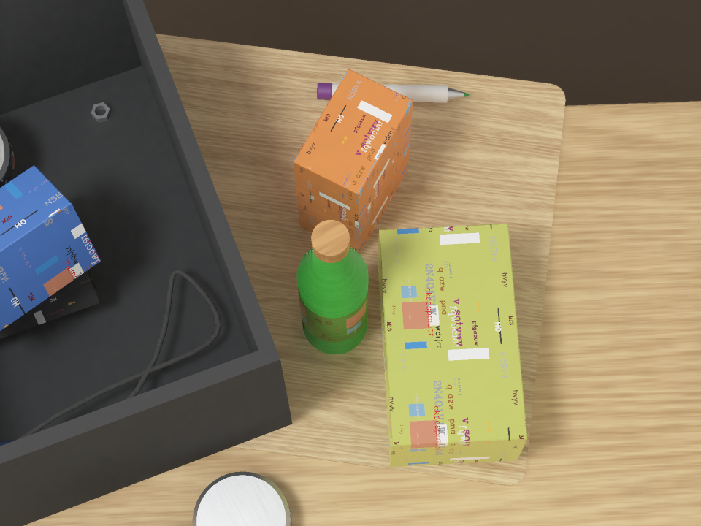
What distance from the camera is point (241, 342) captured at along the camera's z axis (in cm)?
139.1

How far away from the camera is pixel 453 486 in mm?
1353

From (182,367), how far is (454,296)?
26.2cm

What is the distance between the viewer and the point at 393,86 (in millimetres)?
1460

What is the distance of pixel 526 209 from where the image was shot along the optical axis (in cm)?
143.6

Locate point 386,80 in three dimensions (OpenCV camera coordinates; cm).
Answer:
(3.5, -17.8, 148.0)

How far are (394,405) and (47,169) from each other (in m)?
0.423

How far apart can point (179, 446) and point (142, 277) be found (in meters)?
0.194

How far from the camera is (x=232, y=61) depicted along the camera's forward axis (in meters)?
1.488

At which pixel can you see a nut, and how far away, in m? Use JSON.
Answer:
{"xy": [98, 107], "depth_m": 1.464}

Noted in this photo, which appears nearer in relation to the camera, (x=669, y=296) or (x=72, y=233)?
(x=72, y=233)

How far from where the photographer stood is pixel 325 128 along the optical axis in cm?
129.2

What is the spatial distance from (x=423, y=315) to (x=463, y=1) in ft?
2.537

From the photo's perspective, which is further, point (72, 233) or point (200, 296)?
point (200, 296)

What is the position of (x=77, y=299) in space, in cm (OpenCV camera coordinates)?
(-24.3, 3.2, 134.7)

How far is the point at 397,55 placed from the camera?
211.0 cm

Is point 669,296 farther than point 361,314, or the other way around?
point 669,296

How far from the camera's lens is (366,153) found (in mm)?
1284
